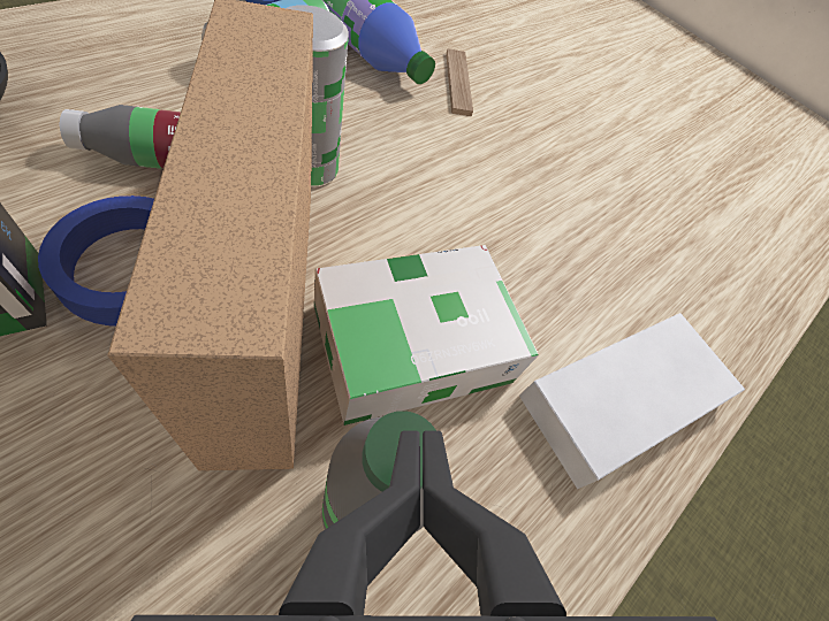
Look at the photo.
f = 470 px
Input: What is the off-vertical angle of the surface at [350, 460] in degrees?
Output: 27 degrees.
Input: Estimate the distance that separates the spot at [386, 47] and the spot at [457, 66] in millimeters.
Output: 109mm.
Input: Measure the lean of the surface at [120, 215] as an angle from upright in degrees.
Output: 0 degrees.
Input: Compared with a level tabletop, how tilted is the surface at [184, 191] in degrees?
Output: 0 degrees.
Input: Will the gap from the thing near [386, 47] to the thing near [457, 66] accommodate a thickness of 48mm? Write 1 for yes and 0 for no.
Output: 0
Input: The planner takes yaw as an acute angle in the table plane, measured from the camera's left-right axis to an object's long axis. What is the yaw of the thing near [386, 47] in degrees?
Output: 50 degrees.
